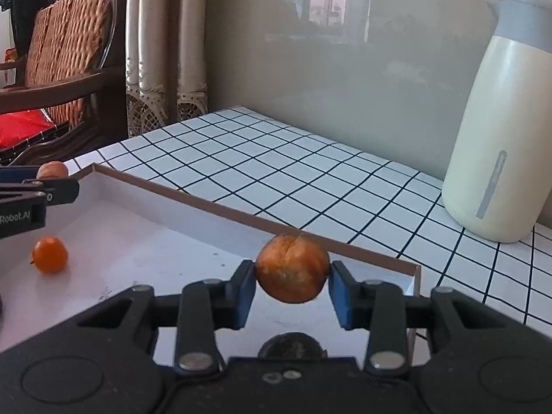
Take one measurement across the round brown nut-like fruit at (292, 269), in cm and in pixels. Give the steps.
True span ~ 3.0 cm
Edges: (292, 235), (292, 303)
Apparent span = 303 - 235 = 68 px
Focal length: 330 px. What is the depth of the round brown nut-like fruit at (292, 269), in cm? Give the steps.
Depth = focal length * true span / apparent span = 330 * 3.0 / 68 = 14.6 cm
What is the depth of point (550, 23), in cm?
20.9
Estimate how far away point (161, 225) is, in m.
0.296
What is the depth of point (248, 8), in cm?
56.5
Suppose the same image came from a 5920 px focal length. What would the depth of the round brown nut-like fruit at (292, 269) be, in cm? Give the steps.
Depth = focal length * true span / apparent span = 5920 * 3.0 / 68 = 261.2 cm
